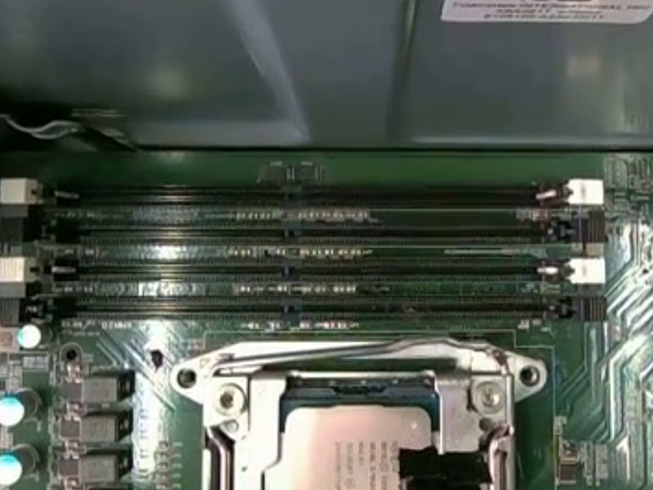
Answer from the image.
Estimate how far from the lens point 513,465 is. Its depth is about 197 mm.
Find the distance between point 65,254 and the camera. I'd estimate 207 mm.
If I'm looking through this camera, how far away is point 74,315? I'd say 208 mm.
Which is at less depth: point 171,392 or point 265,0? Should be point 265,0.
